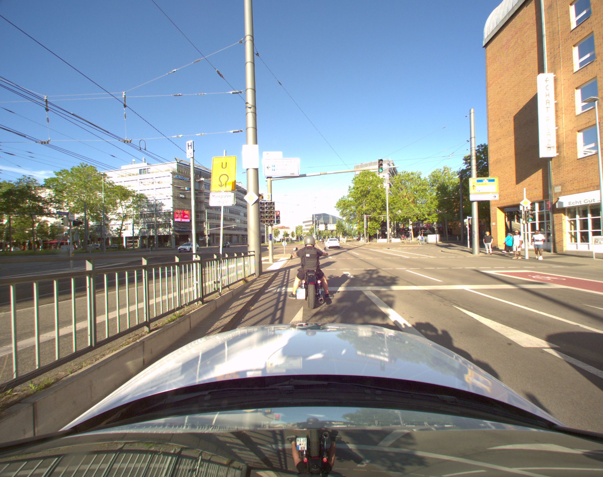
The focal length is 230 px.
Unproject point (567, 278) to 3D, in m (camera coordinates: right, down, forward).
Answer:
(9.10, 1.43, 7.84)

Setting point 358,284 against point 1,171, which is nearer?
point 358,284

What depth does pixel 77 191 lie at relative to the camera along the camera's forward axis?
48.7 metres

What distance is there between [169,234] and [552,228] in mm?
75114

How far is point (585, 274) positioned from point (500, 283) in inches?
189

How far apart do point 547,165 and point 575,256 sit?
7110mm

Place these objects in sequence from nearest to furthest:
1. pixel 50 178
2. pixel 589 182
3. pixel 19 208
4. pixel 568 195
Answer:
pixel 589 182 < pixel 568 195 < pixel 19 208 < pixel 50 178

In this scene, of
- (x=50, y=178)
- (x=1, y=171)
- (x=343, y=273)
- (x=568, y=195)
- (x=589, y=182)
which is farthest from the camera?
(x=50, y=178)

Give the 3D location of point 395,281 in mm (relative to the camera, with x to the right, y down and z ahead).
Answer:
(3037, 1503, 7668)

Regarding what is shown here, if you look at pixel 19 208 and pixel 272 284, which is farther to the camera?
pixel 19 208

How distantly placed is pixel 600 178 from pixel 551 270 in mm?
9253

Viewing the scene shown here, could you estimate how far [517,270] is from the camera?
32.9 ft

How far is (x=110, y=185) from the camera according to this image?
54.4 metres

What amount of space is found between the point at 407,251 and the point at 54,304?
78.2ft

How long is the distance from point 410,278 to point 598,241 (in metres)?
12.5

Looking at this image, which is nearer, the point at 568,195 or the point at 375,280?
the point at 375,280

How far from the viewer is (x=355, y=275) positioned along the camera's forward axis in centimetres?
908

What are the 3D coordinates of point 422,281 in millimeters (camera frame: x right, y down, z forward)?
(4067, 1499, 7849)

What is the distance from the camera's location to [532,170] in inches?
689

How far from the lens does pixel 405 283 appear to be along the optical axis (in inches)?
296

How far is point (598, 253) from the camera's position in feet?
44.6

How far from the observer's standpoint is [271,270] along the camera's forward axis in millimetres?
10880

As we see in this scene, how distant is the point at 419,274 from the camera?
30.0ft
